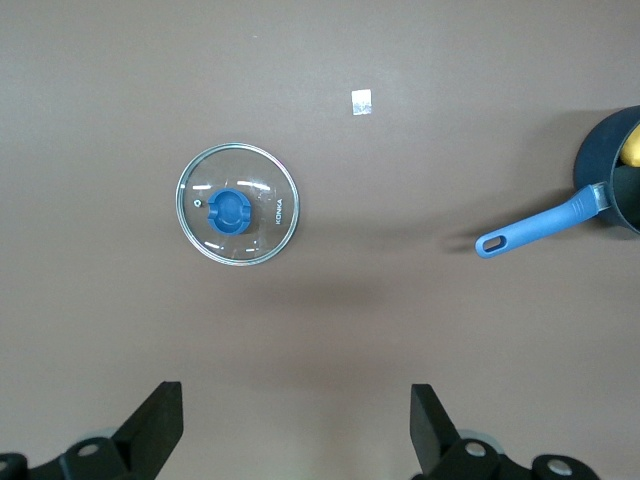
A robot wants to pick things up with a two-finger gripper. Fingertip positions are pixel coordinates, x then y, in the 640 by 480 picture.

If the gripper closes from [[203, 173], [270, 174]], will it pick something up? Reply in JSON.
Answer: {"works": false, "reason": "misses"}

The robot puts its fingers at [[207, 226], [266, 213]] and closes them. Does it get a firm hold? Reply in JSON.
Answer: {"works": true}

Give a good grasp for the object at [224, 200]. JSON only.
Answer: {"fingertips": [[218, 182], [250, 234]]}

